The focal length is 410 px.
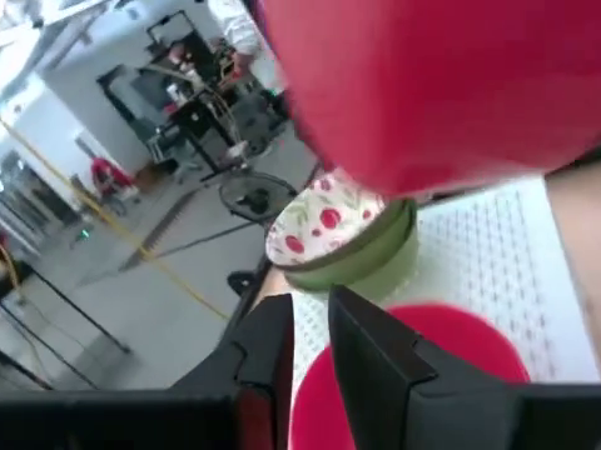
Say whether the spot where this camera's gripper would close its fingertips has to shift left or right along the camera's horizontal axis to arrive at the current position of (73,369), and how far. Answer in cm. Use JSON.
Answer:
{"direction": "left", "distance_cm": 180.5}

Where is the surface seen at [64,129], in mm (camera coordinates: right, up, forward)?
(-3128, 1272, 5116)

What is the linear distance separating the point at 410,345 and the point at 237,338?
1.22 inches

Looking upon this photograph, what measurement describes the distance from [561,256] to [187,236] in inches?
155.76

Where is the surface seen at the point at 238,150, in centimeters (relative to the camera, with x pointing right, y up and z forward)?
(-74.9, 89.0, 482.1)

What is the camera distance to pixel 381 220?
275 millimetres

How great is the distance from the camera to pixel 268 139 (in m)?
5.02

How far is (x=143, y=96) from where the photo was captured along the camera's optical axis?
4279 millimetres

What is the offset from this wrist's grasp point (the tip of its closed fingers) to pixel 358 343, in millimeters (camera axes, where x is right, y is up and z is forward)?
(10, -3, -30)

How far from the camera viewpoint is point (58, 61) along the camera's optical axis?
16.104 feet

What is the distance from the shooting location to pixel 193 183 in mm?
5413

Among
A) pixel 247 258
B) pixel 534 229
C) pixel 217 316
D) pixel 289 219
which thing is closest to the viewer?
pixel 534 229

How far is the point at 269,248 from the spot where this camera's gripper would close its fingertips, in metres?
0.23

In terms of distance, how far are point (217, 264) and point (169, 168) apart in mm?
3668

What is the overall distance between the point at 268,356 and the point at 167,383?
252.1 centimetres

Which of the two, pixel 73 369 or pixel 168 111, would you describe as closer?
pixel 73 369

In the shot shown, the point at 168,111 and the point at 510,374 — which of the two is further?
the point at 168,111

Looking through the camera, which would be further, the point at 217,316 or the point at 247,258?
the point at 247,258

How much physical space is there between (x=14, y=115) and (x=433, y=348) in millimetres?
6107

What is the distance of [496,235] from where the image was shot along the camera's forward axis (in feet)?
1.04

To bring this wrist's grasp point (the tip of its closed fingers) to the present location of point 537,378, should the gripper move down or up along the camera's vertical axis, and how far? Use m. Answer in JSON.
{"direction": "down", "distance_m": 0.061}

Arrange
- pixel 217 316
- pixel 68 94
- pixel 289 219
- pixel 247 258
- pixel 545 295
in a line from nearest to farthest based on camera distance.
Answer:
pixel 545 295, pixel 289 219, pixel 217 316, pixel 247 258, pixel 68 94

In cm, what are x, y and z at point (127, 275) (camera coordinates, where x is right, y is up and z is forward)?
(-185.2, -54.1, 417.7)

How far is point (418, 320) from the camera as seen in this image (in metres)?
0.23

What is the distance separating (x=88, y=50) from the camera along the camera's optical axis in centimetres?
502.1

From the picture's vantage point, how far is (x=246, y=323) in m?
0.08

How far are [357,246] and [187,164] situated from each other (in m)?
5.89
